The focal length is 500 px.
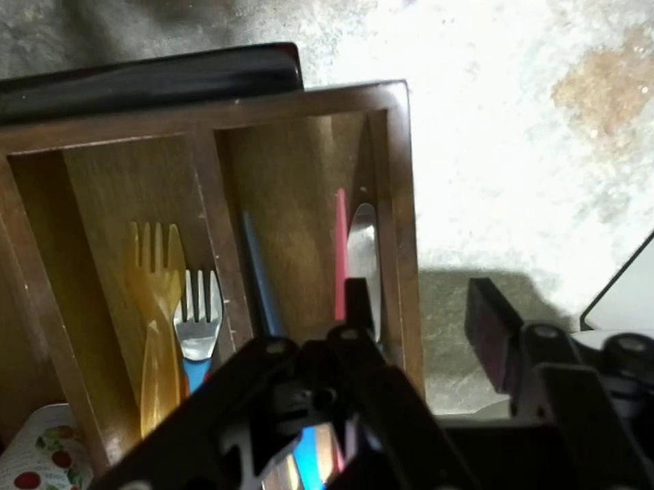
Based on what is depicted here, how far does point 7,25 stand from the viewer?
2.680ft

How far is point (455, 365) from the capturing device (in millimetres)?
1039

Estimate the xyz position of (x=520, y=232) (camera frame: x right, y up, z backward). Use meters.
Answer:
(0.376, 0.025, -0.970)

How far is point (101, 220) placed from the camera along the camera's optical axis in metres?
0.23

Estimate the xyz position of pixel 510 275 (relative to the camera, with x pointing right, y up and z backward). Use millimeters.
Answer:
(366, -62, -993)

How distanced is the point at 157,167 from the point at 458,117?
775mm

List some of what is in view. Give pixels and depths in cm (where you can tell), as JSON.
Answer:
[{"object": "wooden tray", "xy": [398, 150], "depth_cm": 18.0}, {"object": "see-through amber fork", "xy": [156, 340]}, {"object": "steel fork", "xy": [199, 336], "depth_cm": 24.5}]

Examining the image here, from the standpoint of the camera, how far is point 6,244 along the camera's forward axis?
0.738 ft

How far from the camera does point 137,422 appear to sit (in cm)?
25.3

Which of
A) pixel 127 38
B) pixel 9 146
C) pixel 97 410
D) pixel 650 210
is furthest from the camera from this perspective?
pixel 650 210

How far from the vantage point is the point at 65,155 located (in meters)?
0.21

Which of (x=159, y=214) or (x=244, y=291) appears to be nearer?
(x=244, y=291)

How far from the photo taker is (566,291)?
1015 millimetres

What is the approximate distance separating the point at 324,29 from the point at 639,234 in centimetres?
73.2

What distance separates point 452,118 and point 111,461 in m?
0.82

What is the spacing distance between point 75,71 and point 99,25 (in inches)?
28.68

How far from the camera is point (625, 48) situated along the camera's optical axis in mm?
898

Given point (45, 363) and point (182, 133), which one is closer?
point (182, 133)
